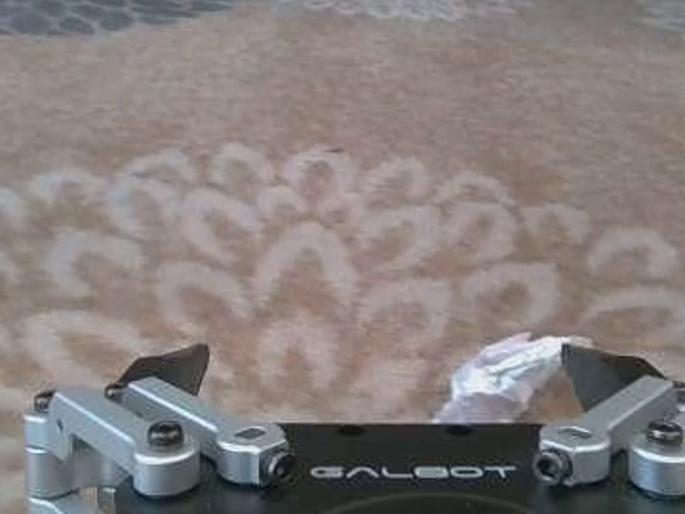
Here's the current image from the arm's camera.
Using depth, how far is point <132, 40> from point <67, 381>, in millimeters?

I'd say 377 millimeters.

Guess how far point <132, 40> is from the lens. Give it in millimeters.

Point <132, 40> sits about 563 millimeters away.

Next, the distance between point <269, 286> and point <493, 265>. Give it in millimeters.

Somewhere around 101 millimeters.

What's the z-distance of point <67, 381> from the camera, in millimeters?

257 millimeters from the camera.

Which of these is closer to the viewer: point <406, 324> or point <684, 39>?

Point <406, 324> sits closer.

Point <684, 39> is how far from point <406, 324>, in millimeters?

They're about 538 millimeters apart.

